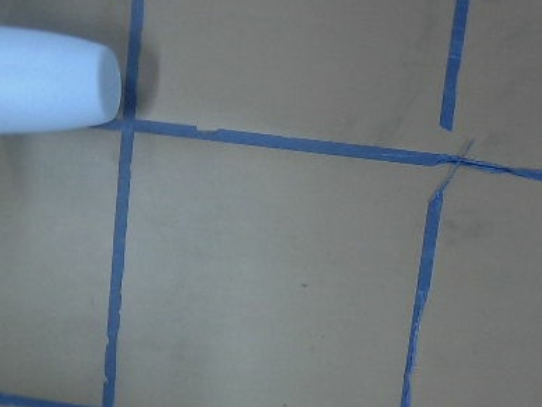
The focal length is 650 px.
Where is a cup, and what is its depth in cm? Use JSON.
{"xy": [4, 79], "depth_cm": 44.4}
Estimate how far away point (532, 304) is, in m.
0.509
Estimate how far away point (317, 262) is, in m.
0.518
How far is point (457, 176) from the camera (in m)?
0.500
